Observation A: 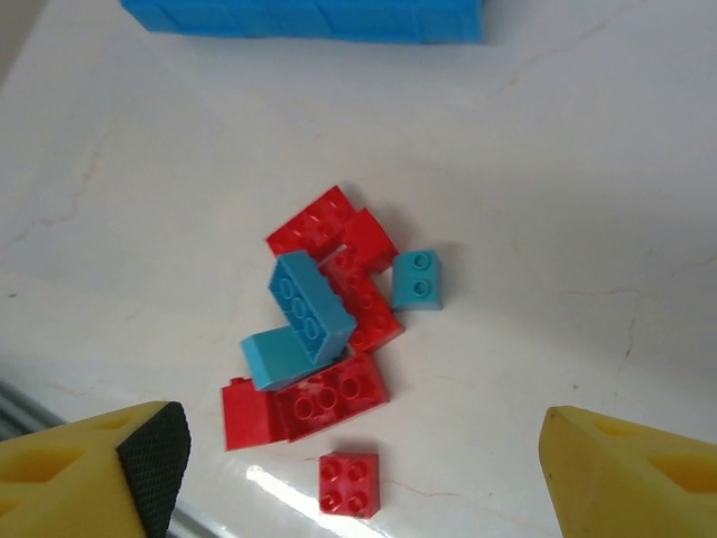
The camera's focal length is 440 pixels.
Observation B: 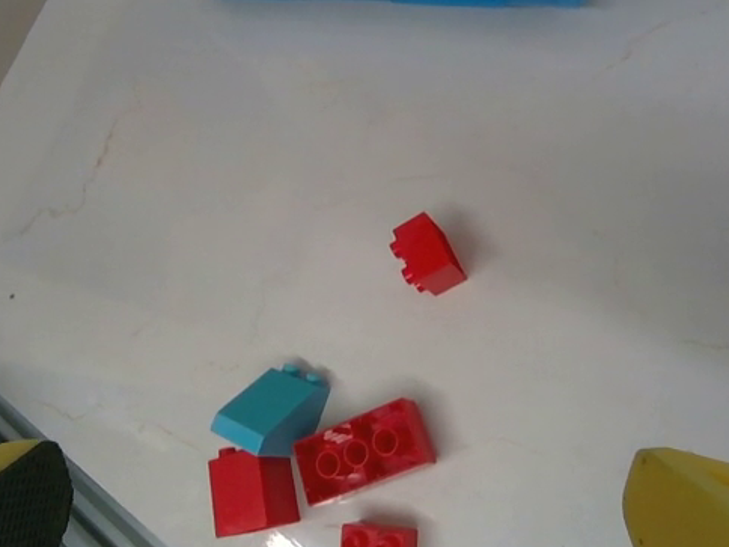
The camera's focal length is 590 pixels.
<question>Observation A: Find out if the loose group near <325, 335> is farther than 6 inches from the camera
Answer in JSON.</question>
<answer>{"value": true}</answer>
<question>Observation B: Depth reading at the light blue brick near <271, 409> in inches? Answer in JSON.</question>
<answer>{"value_in": 11.7}</answer>
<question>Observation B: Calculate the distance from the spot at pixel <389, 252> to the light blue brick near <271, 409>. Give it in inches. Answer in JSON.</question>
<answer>{"value_in": 4.2}</answer>
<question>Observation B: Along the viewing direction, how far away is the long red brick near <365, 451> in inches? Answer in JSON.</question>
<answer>{"value_in": 11.3}</answer>
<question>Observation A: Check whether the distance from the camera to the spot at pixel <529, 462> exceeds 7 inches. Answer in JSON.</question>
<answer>{"value": true}</answer>
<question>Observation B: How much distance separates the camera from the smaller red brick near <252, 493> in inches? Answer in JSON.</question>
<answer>{"value_in": 11.5}</answer>
